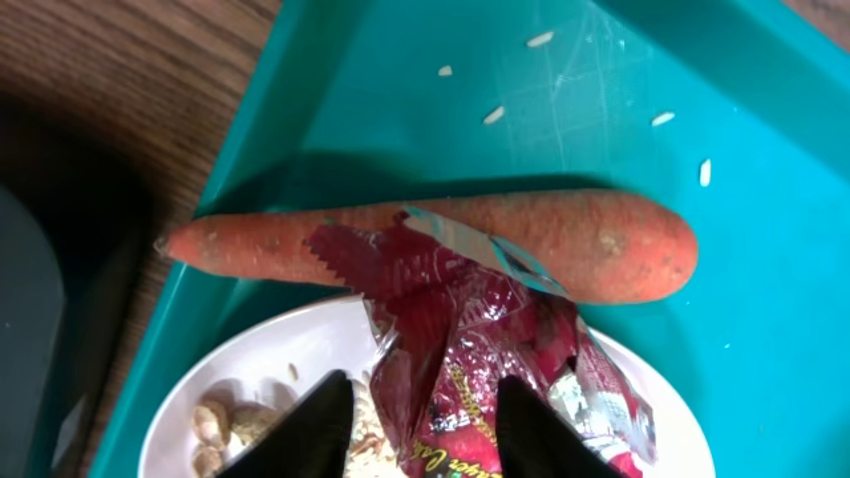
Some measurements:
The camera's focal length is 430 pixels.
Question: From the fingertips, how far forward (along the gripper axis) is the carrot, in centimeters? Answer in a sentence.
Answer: Measured along the approach axis, the fingertips are short of the carrot by 1.7 centimeters.

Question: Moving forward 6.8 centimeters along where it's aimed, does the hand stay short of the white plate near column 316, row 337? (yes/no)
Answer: No

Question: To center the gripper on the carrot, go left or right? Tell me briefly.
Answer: Measured against the claw, the carrot lies right.

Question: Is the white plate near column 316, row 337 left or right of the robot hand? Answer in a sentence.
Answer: To reach the white plate near column 316, row 337, the hand has to go left.

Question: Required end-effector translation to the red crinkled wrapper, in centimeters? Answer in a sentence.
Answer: The three-part move needed to put the fingertips on the red crinkled wrapper is 1.0 centimeters to the right, 2.1 centimeters up and 0.4 centimeters back.

